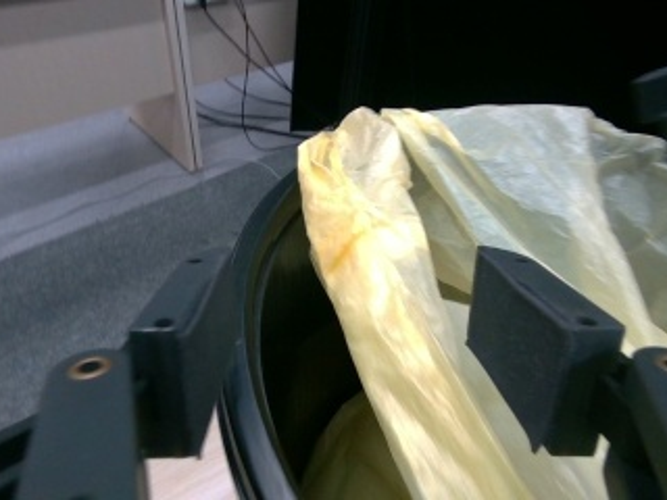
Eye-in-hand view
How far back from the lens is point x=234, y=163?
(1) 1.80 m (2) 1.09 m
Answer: (1) 1.80 m
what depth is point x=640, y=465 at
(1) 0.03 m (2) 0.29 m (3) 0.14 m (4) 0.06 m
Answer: (4) 0.06 m
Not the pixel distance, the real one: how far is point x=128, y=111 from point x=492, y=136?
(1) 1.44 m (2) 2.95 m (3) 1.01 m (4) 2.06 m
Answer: (4) 2.06 m
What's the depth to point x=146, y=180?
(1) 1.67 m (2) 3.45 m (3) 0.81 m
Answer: (1) 1.67 m
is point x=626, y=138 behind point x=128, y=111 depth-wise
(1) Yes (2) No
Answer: (2) No
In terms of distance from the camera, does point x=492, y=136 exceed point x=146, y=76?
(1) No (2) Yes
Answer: (1) No
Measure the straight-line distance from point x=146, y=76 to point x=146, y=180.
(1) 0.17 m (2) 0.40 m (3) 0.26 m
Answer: (2) 0.40 m
